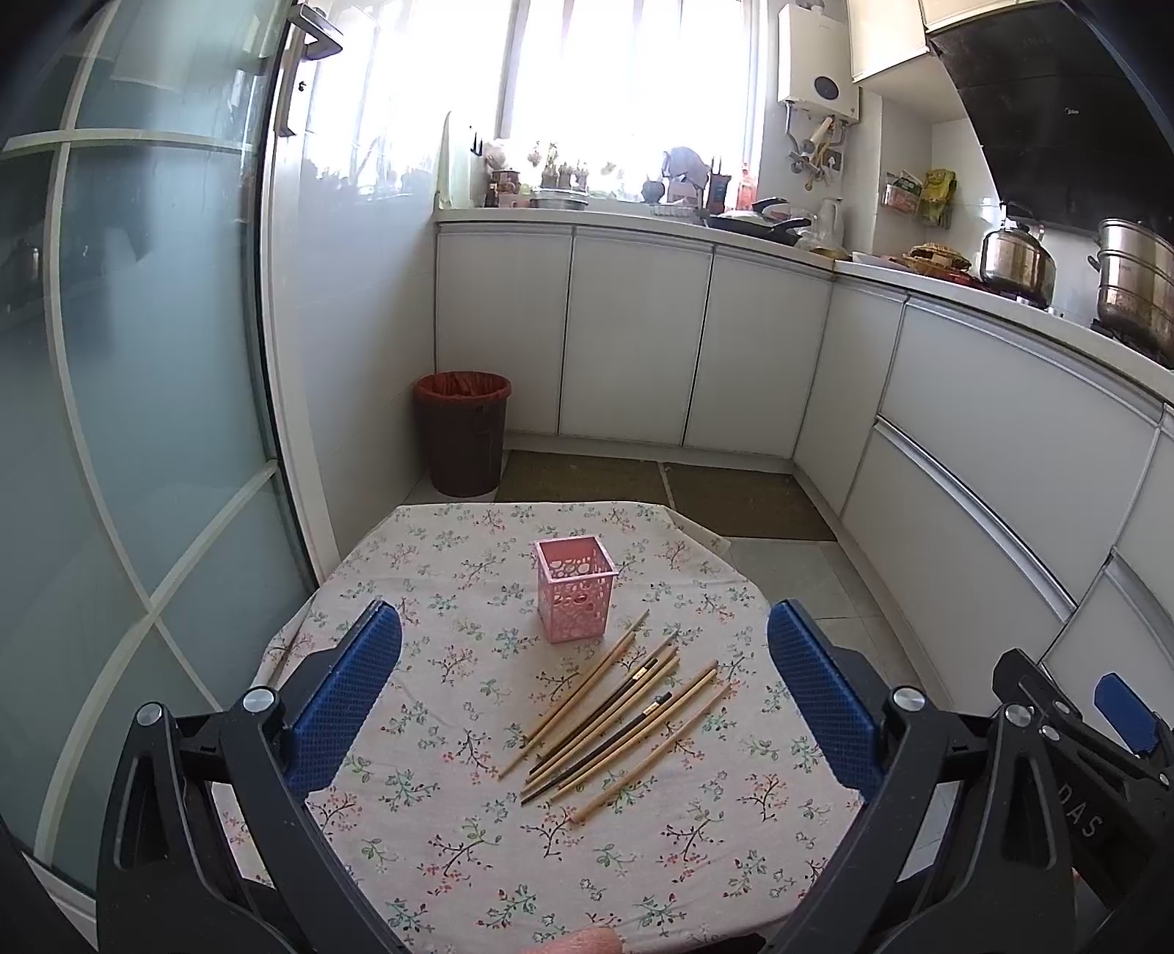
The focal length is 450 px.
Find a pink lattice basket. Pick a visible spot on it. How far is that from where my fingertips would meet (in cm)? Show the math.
Where the fingertips would meet: at (587, 598), depth ≈ 13.1 cm
Pink lattice basket: at (577, 604), depth ≈ 49.1 cm
Forward = object depth - fingertip depth = 49.1 - 13.1 = 36.0 cm
Right of the fingertips ≈ -1.2 cm
Down from the fingertips ≈ 10.3 cm
Total distance = √(forward² + right² + down²) = √(36.0² + (-1.2)² + 10.3²) = 37.5 cm
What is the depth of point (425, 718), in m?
0.396
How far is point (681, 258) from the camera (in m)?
1.171
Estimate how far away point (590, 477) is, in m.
1.408
